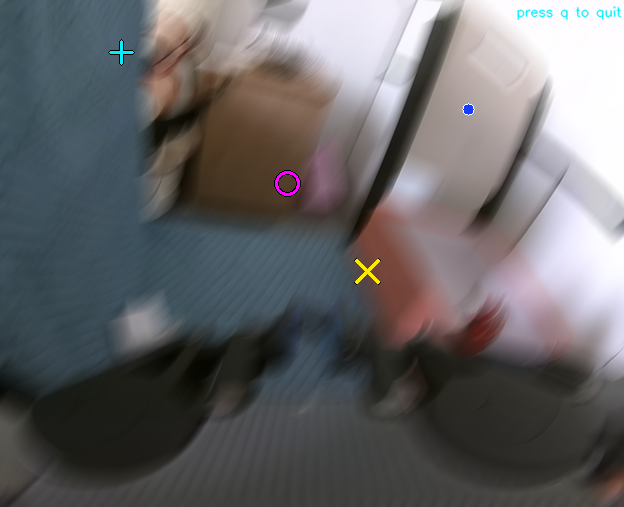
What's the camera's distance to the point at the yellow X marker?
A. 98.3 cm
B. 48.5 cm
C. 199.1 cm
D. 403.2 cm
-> B. 48.5 cm
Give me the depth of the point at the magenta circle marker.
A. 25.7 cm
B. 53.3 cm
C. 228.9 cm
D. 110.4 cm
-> D. 110.4 cm
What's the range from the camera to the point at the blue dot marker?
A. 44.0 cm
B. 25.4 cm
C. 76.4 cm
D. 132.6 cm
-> A. 44.0 cm
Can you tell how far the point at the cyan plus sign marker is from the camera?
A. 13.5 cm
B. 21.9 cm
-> B. 21.9 cm
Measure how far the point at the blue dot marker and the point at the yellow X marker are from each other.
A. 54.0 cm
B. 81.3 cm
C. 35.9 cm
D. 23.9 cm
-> C. 35.9 cm
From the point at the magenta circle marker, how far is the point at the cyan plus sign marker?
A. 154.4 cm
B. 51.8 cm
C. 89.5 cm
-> C. 89.5 cm
